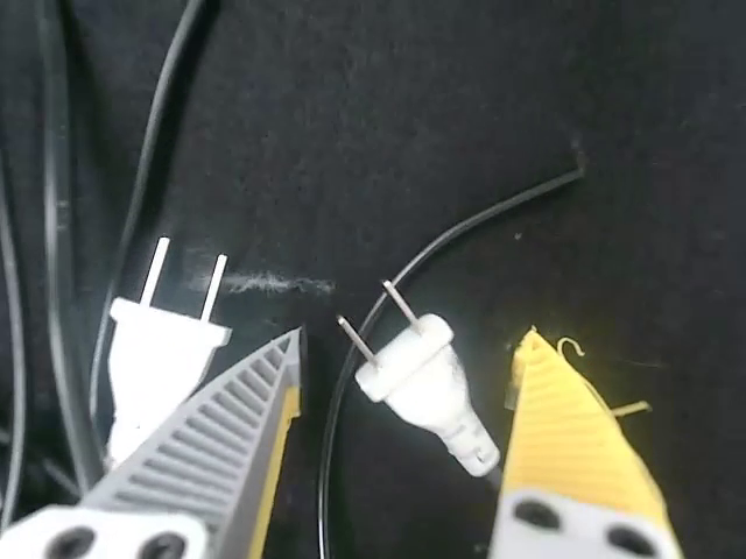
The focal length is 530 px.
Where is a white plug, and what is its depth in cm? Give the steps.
Position in the image: (161, 352)
Endpoints: (117, 323), (197, 382)
Size in the image = √((197 − 117)² + (382 − 323)²) = 99 px
Physical size ≈ 2.1 cm
Distance = focal length × physical size / size in the image = 530 × 2.1 / 99 = 11.2 cm
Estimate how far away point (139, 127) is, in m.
0.122
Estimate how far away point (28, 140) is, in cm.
12.0
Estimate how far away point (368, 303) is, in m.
0.130
